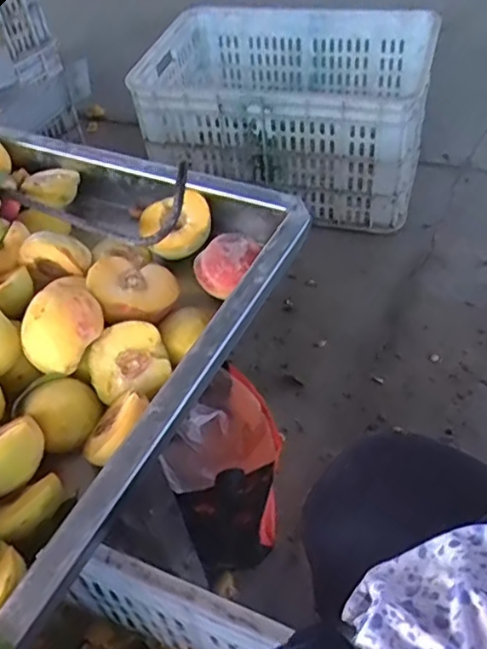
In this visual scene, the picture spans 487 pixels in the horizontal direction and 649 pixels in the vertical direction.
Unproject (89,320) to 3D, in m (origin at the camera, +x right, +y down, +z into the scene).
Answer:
(-0.114, -0.003, 0.456)

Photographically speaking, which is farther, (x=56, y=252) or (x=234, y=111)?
(x=234, y=111)

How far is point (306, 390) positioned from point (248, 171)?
43.1cm

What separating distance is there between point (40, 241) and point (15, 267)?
4.7cm

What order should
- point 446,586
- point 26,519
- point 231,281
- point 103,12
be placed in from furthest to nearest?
point 103,12, point 231,281, point 26,519, point 446,586

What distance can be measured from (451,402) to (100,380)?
1.952ft

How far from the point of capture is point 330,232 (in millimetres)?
1111

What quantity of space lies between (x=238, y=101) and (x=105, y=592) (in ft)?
2.54

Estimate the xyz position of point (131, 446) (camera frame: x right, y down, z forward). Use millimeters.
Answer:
(-71, 77, 387)

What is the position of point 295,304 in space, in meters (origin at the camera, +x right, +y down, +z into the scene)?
(0.088, -0.034, 1.034)

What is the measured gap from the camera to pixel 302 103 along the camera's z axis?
979 mm

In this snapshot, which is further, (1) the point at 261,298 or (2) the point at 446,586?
(1) the point at 261,298

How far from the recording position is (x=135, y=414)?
1.347 ft

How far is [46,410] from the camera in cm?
43.2

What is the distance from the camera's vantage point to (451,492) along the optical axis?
0.37 metres

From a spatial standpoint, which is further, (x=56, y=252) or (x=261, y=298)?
(x=56, y=252)

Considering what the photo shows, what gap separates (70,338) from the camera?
445mm

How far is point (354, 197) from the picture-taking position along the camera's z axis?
1.08 metres

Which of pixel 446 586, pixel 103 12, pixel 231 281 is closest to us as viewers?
pixel 446 586

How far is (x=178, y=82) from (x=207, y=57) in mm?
110

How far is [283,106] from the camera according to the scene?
999 mm

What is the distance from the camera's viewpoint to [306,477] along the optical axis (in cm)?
84.7

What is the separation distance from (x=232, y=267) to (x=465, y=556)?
0.28 metres
